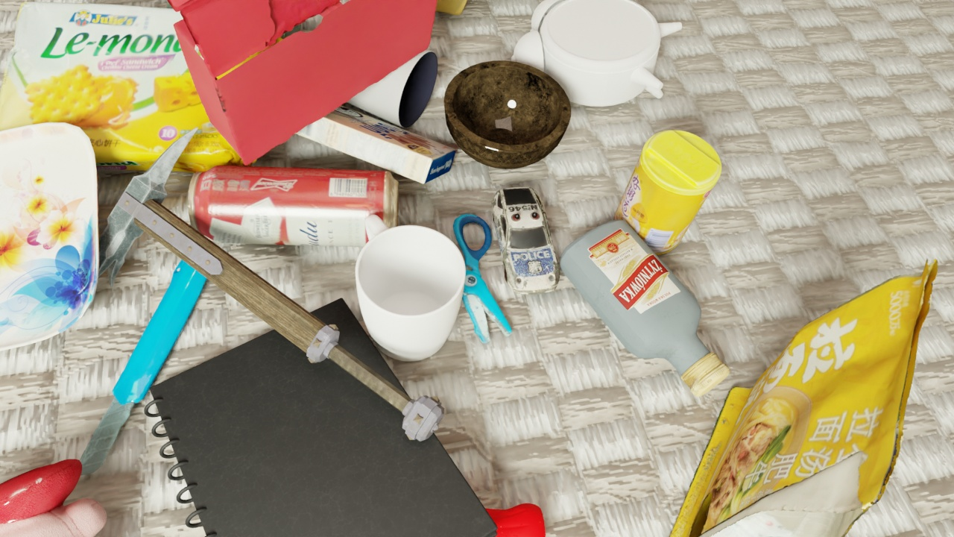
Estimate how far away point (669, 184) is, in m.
0.574
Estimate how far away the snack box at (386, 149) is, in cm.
63.8
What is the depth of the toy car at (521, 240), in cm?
61.0
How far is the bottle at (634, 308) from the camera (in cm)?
57.7
